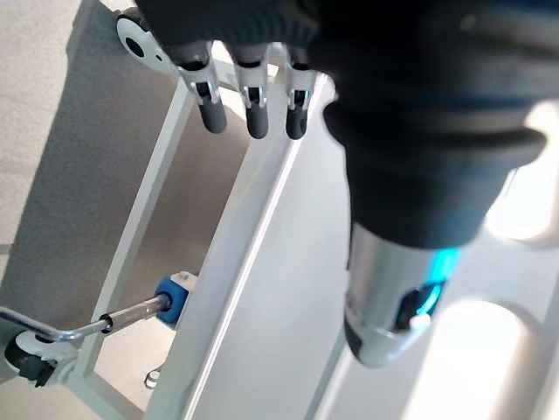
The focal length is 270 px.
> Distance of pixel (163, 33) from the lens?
2.8 inches.
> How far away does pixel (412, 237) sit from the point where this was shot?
2.6 inches.
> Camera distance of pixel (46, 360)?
18.9 inches.
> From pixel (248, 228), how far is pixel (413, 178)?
9.9 inches.
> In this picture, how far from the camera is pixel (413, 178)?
2.3 inches.
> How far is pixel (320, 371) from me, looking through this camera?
10.0 inches.
